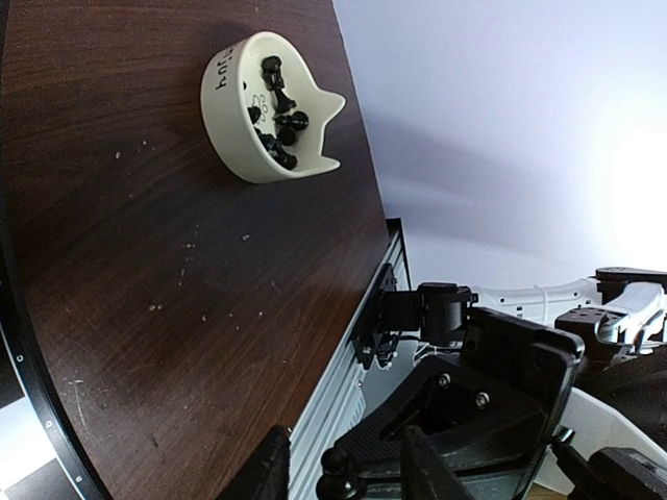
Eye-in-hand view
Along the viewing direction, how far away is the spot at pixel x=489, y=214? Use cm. around 62.1 cm
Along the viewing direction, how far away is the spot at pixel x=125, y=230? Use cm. around 17.0 cm
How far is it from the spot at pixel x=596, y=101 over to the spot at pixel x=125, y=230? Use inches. around 26.4 in
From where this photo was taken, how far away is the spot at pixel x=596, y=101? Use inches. around 17.7 in
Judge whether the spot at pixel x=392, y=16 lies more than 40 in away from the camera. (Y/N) N
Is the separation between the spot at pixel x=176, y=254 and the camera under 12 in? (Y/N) Y
